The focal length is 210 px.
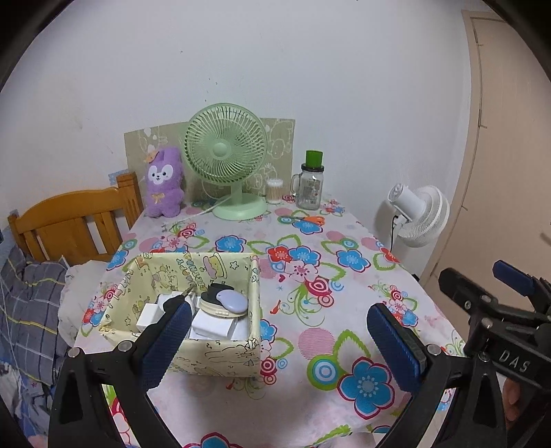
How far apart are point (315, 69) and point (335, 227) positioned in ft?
1.80

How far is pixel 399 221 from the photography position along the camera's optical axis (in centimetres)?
77.8

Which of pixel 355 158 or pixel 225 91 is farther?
pixel 355 158

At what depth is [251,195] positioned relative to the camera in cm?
70.0

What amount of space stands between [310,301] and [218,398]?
0.22 meters

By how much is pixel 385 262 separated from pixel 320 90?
594mm

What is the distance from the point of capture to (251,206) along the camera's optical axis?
2.088 feet

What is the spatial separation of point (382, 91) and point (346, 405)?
0.95 meters

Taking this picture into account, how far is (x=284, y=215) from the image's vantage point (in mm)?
635

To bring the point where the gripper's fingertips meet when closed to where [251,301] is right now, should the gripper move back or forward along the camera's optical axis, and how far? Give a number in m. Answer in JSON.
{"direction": "forward", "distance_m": 0.105}

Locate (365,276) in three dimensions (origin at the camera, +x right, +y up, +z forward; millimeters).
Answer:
(184, -75, 416)

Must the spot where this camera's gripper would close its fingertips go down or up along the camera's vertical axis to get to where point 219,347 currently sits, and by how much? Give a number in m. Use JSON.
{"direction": "down", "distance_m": 0.069}

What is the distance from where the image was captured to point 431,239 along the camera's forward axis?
2.216 feet

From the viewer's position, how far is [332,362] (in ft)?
0.85

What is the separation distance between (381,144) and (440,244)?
33.41 inches

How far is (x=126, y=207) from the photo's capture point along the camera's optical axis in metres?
0.61

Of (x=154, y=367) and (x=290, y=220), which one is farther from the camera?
(x=290, y=220)

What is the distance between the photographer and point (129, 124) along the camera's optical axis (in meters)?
0.50

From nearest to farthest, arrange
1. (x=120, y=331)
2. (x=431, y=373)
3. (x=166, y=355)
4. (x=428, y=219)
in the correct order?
(x=431, y=373), (x=166, y=355), (x=120, y=331), (x=428, y=219)

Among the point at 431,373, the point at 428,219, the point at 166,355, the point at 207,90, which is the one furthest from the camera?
the point at 428,219

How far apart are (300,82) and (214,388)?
815 millimetres

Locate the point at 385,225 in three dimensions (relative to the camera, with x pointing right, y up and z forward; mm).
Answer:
(554, 82, 984)

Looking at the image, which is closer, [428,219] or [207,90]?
[207,90]

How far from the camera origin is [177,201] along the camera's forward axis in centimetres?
60.3

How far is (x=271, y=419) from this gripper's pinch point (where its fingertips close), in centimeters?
19.0

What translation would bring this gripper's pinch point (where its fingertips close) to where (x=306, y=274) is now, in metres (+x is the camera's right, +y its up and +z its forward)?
(0.057, -0.032, 0.286)

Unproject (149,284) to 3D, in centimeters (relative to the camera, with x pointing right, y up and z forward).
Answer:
(-21.3, -7.2, 30.3)
